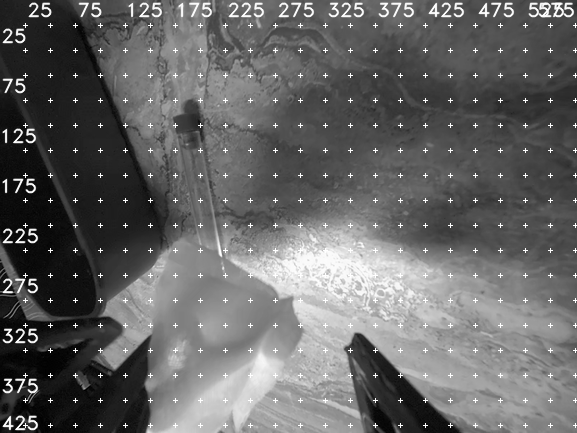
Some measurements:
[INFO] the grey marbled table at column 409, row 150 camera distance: 11.9 centimeters
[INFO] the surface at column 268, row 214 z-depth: 15.7 centimeters
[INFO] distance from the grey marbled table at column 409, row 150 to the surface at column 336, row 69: 4.9 centimeters
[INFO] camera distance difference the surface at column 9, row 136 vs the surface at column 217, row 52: 7.8 centimeters
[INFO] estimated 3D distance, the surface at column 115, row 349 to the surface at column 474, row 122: 43.0 centimeters
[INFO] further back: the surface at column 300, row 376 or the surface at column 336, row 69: The surface at column 300, row 376
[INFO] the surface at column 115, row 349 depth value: 31.2 centimeters
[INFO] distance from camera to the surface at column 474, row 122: 10.9 centimeters
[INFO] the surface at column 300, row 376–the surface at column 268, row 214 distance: 12.0 centimeters
